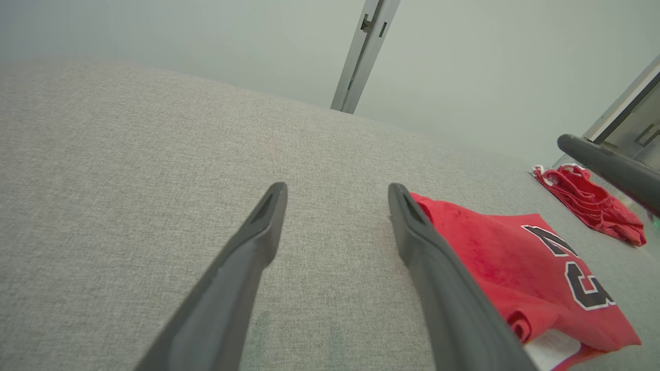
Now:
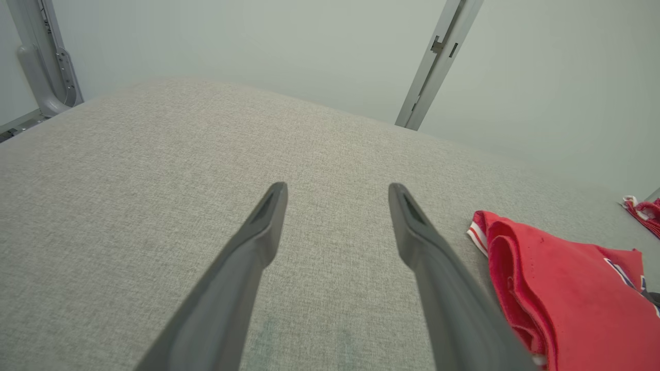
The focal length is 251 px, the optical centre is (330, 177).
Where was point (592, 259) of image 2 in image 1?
[501, 231]
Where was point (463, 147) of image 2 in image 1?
[392, 127]
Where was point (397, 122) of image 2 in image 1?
[333, 105]
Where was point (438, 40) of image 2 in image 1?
[367, 19]
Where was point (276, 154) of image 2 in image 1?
[180, 148]
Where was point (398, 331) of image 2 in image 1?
[315, 332]
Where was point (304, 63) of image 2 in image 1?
[227, 41]
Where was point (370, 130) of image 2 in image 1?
[296, 114]
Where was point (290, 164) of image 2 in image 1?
[196, 158]
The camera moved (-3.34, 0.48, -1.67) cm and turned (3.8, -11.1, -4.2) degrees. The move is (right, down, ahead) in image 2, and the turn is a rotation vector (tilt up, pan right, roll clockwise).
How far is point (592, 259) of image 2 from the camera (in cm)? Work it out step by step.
Match in image 1: (501, 231)
Lens distortion: too large to triangulate
Depth by eye ≈ 20.9 cm
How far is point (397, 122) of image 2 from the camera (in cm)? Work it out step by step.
Match in image 1: (333, 105)
Lens distortion: small
With the camera's turn undone = (333, 105) rotated by (-3.8, 11.1, 4.2) degrees = (387, 124)
Parallax in x = 387 - 397 = -10 px
Pixels from centre = 387 - 330 = 57 px
Depth = (focal length * move right - pixels from centre * move ahead) / parallax = (251 * (-3.34) - 57 * (-1.67)) / (-10) = (-838.34 - (-95.19)) / (-10) = -743.15 / (-10) = 74.3 cm
